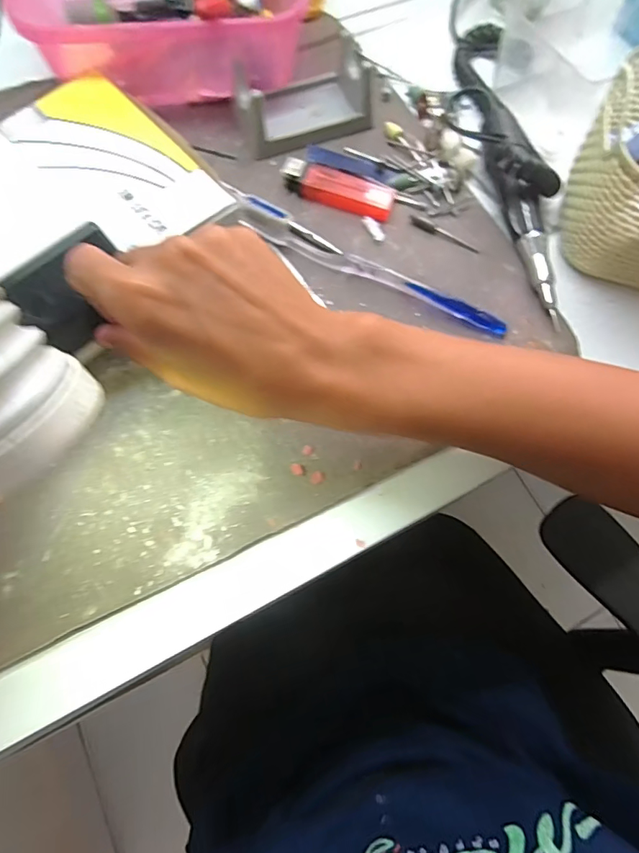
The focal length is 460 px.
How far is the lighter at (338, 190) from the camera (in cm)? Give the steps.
Endpoints: (281, 172), (393, 206)
Real size: about 8.3 cm
Apparent size = sqrt((393 - 281)^2 + (206 - 172)^2) = 117 px
Depth = focal length * real size / apparent size = 460 * 8.3 / 117 = 32.6 cm
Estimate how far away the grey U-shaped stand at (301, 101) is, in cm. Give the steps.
Endpoints: (236, 121), (372, 76)
Real size: about 10.4 cm
Apparent size = sqrt((372 - 236)^2 + (121 - 76)^2) = 143 px
Depth = focal length * real size / apparent size = 460 * 10.4 / 143 = 33.5 cm
